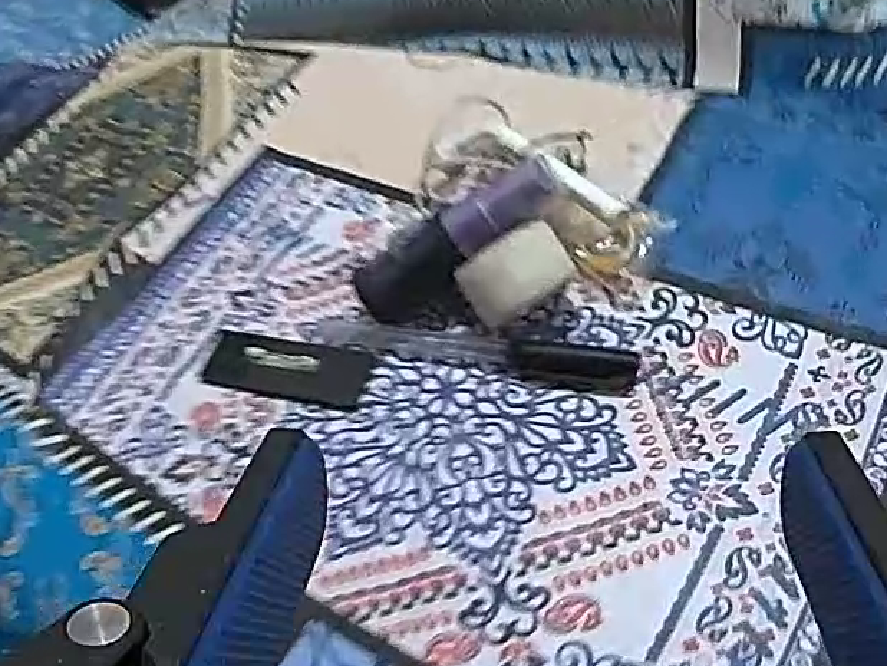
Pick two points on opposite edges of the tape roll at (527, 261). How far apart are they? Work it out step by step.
Real span ≈ 3.9 cm
Edges: (468, 303), (562, 244)
Span in the image = sqrt((562 - 468)^2 + (303 - 244)^2) = 111 px
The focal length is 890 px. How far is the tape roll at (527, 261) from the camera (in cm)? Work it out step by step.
Depth = focal length * real span / span in the image = 890 * 3.9 / 111 = 31.3 cm
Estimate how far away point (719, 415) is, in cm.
29.1
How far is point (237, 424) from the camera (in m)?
0.32
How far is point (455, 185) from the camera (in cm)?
38.9
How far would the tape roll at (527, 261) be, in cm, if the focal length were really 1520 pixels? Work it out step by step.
Depth = focal length * real span / span in the image = 1520 * 3.9 / 111 = 53.4 cm
